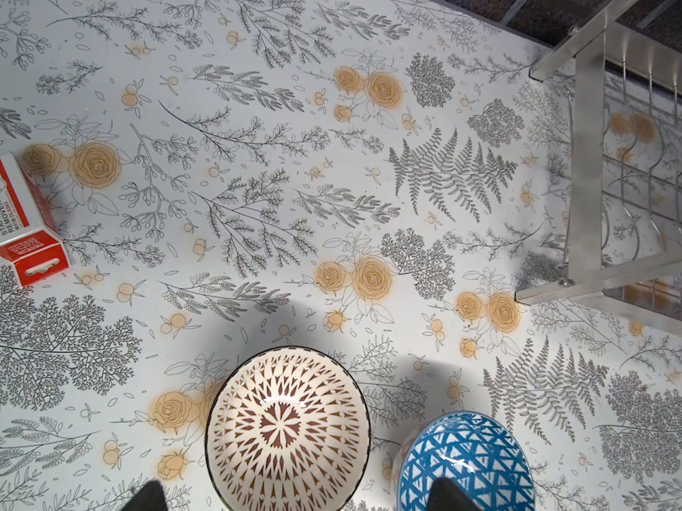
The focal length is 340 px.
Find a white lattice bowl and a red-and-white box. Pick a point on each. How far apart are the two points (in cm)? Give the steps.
White lattice bowl: pixel (286, 438), depth ~ 27.5 cm
Red-and-white box: pixel (9, 204), depth ~ 24.3 cm
Offset across the image ~ 25.9 cm
Depth offset = 27.5 - 24.3 = 3.2 cm
Total distance = sqrt(offset across the image**2 + depth offset**2) = sqrt(25.9**2 + 3.2**2) = 26.1 cm
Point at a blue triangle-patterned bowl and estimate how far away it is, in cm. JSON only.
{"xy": [466, 449], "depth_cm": 30.2}
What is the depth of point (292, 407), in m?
0.280
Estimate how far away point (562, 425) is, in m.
0.348
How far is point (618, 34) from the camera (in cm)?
35.6
